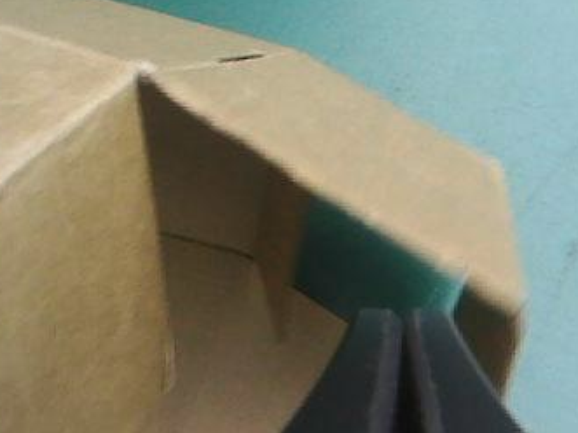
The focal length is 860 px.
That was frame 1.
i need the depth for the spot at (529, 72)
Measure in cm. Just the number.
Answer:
43.7
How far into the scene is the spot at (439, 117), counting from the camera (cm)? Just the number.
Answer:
43.3
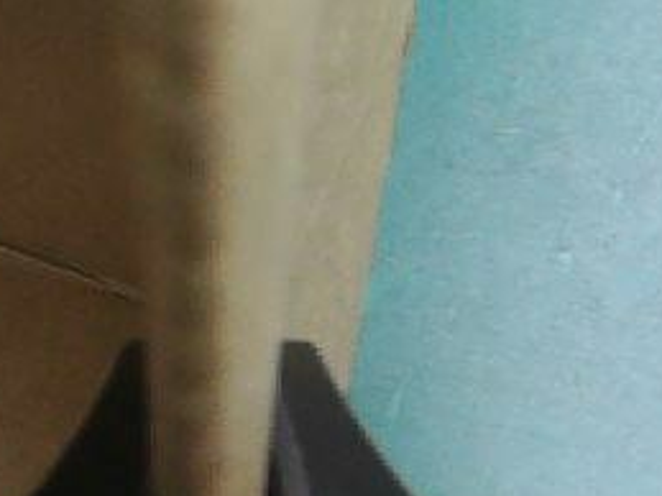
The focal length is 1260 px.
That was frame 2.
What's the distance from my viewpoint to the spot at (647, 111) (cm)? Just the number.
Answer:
25.7
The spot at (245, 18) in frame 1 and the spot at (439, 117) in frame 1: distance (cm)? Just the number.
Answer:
11.5
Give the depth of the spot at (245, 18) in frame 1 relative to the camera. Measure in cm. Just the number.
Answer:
45.1
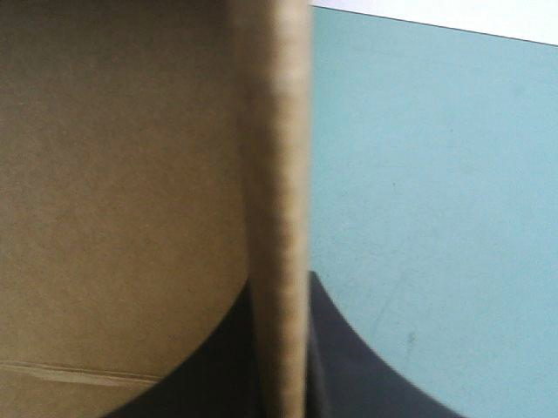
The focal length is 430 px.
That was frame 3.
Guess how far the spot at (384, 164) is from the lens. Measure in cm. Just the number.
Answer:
45.2
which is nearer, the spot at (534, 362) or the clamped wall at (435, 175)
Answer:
spot at (534, 362)
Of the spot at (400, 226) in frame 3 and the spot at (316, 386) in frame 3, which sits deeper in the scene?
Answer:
spot at (400, 226) in frame 3
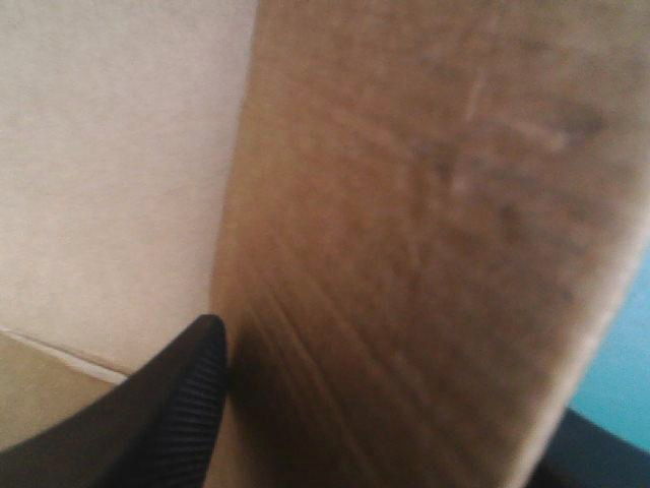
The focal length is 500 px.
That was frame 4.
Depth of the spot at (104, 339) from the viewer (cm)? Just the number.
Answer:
19.3
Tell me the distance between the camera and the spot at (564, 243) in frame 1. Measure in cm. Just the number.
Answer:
41.2
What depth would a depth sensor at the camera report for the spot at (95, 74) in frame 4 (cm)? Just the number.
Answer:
16.6
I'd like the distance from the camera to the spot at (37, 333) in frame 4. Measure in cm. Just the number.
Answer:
19.9
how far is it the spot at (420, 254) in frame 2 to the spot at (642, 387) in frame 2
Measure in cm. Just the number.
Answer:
4.5
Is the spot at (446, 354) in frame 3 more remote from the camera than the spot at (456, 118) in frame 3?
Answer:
no
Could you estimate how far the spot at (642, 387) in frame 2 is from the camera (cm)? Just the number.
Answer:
23.4
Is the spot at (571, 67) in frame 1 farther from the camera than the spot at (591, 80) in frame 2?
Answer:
yes
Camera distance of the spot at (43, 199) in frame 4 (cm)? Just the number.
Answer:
18.2
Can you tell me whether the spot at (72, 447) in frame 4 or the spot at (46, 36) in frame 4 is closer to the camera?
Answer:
spot at (72, 447) in frame 4
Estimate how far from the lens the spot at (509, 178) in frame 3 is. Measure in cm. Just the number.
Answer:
43.6
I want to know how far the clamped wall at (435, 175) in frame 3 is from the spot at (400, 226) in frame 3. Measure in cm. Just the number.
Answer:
6.8
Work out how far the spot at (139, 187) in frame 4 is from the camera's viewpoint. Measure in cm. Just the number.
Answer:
17.3
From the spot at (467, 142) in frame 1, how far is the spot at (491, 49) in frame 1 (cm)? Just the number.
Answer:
5.5
